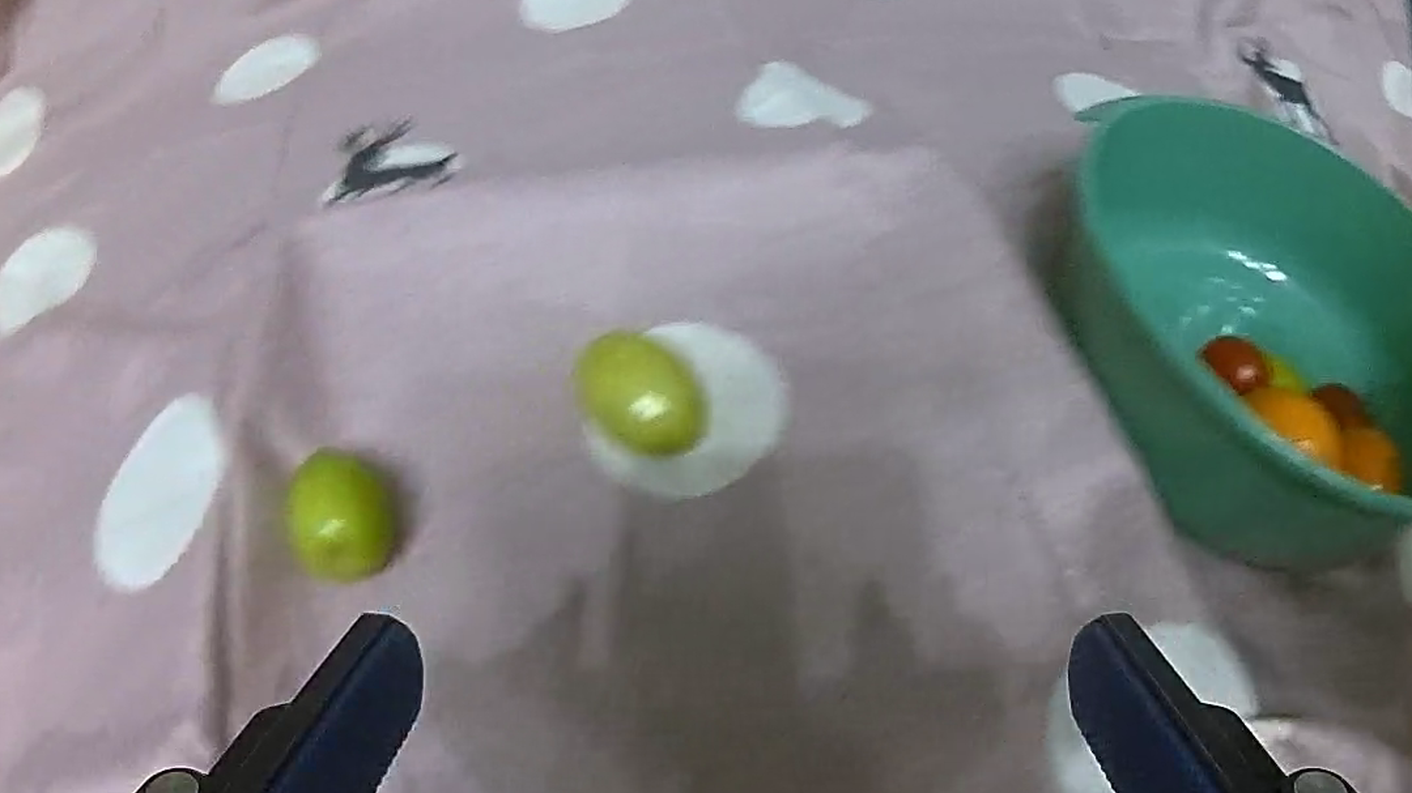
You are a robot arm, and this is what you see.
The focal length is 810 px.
For a person facing the camera, which one is on their right, the larger green fruit at pixel (634, 393) or the smaller green fruit at pixel (341, 511)?

the smaller green fruit

Which way does the smaller green fruit at pixel (341, 511) slide in the picture if it's pulled toward the larger green fruit at pixel (634, 393), right or left?

right

